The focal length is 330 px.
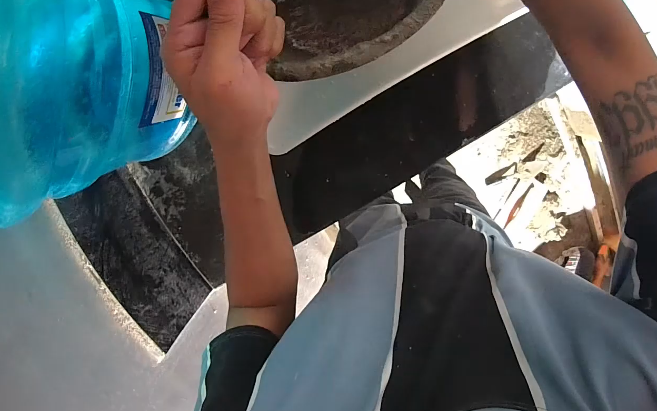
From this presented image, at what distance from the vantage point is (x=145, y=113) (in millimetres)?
331

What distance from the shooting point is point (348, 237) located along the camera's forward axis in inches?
19.25

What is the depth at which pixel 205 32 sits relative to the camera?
0.157 meters

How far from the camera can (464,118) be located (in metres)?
0.655

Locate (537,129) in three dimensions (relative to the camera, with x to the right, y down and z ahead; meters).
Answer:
(0.933, -0.333, 1.209)

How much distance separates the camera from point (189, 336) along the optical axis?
0.497 m

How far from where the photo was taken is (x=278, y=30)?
7.83 inches

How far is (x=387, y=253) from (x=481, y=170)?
3.697 ft

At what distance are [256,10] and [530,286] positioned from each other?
292 mm

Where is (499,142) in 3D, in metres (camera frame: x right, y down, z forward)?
(0.744, -0.272, 1.257)

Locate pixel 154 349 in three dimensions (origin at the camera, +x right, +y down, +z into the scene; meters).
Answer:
(-0.272, 0.220, 0.409)

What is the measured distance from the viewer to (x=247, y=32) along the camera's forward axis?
0.560ft

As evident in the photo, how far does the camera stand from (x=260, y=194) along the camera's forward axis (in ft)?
0.889

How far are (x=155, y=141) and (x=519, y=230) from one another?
58.56 inches

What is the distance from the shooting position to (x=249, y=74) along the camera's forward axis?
176mm
